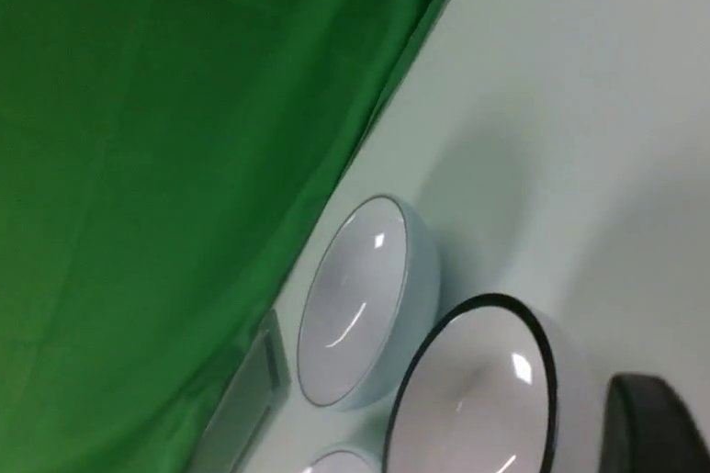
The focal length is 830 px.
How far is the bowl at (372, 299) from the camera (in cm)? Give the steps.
True span ≈ 12.5 cm
Opposite edges: (327, 406), (412, 209)
Span in pixels = √((412 - 327)² + (406 - 209)²) = 215 px
Distance = focal length × true span / span in pixels = 830 × 12.5 / 215 = 48.3 cm
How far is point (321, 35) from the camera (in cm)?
63.5
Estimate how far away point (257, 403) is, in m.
0.67
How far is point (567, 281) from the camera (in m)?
0.38
